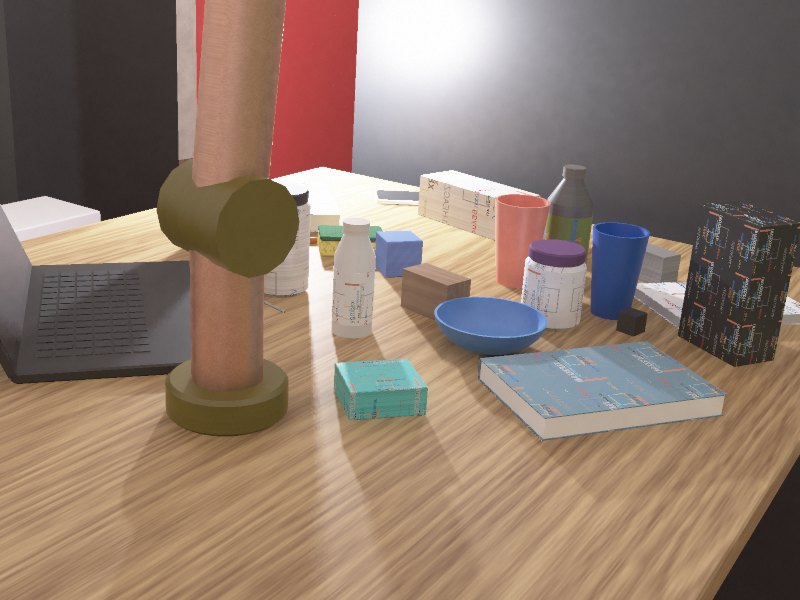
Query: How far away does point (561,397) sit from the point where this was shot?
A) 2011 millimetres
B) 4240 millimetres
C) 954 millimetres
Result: C)
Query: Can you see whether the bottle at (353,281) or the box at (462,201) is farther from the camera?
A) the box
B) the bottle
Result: A)
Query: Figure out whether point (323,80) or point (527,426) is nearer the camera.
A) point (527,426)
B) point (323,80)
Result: A)
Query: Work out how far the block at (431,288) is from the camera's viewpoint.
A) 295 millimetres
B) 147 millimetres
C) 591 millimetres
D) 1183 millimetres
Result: D)
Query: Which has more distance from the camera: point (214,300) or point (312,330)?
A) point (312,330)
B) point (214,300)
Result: A)
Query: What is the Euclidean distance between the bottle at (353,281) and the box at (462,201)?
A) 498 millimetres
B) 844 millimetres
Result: A)
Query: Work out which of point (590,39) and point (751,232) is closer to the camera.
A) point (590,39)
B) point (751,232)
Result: B)
